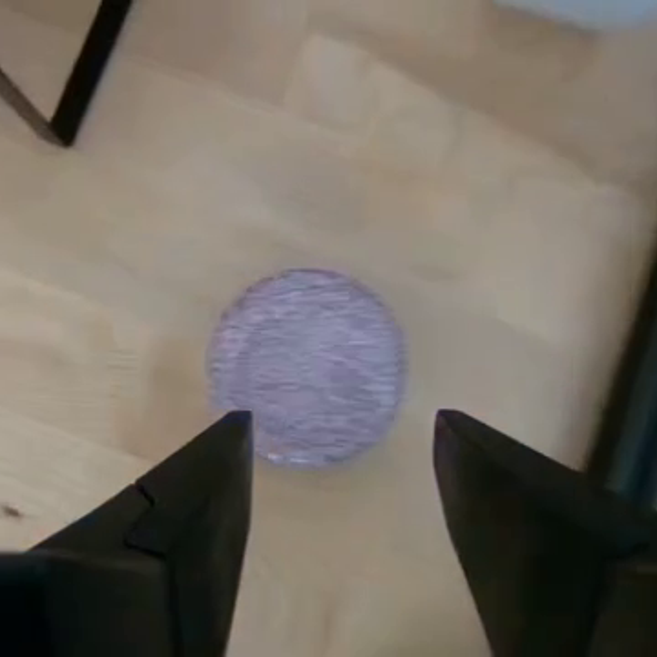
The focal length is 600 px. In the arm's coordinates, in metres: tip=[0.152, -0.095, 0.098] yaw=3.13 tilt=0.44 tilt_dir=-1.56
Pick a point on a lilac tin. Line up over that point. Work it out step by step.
Lilac tin: pixel (303, 367)
Where the gripper would land: (320, 410)
Error right in the picture ≈ -0.005 m
Error up in the picture ≈ 0.013 m
Picture right, in the arm's axes = (cos(yaw), sin(yaw)) = (cos(3.13), sin(3.13)) = (-1.000, 0.012)
Picture up, in the arm's axes = (-sin(yaw), cos(yaw)) = (-0.012, -1.000)
Move = error right · picture right + error up · picture up = -0.005 · (-1.000, 0.012) + 0.013 · (-0.012, -1.000) = (0.005, -0.013) m
Goal = tip + move = (0.152, -0.095) + (0.005, -0.013) = (0.157, -0.108) m
Distance to move = √(0.005² + (-0.013)²) = 0.014 m
Lined up before the move (within 0.02 m)? 0.014 < 0.02, so yes
